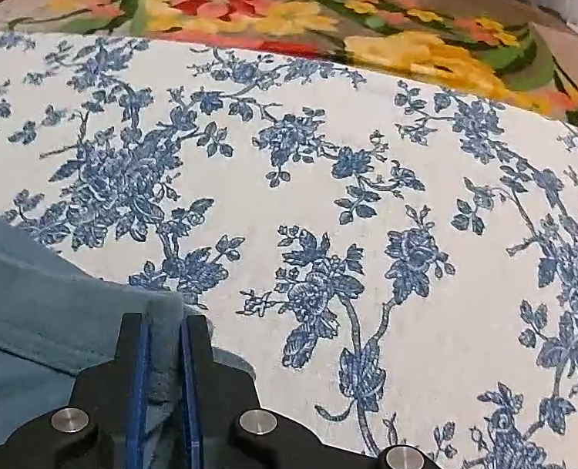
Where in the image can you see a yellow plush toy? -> not found
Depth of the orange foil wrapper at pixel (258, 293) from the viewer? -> no orange foil wrapper in view
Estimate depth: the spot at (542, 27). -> about 104.0 cm
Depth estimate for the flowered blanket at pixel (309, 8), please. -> about 95.4 cm
